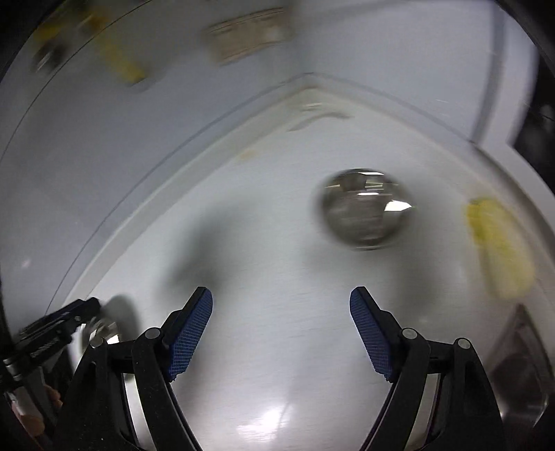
<question>How much distance separates the camera from the spot at pixel <107, 158>?
1. 11.7 cm 2. 39.8 cm 3. 17.7 cm 4. 26.5 cm</question>
<answer>4</answer>
<question>What's the range from the camera to the spot at pixel <182, 333>?
1. 3.8 cm 2. 1.9 cm 3. 14.2 cm 4. 7.3 cm</question>
<answer>4</answer>
<question>The spot at pixel <249, 315> and the spot at pixel <133, 223>: how much farther off is the second one?
1. 44.0 cm 2. 21.8 cm 3. 88.9 cm 4. 10.8 cm</question>
<answer>4</answer>
<question>Give the 3D distance separating the spot at pixel <437, 276> and the spot at pixel <182, 333>.
1. 27.0 cm 2. 56.9 cm 3. 119.7 cm</question>
<answer>1</answer>
<question>closest to cam between the spot at pixel <355, 382> and the spot at pixel <407, 274>?
1. the spot at pixel <355, 382> 2. the spot at pixel <407, 274></question>
<answer>1</answer>
<question>Distance of the spot at pixel <437, 276> from the lens?
1. 10.0 cm 2. 4.9 cm 3. 20.5 cm</question>
<answer>3</answer>
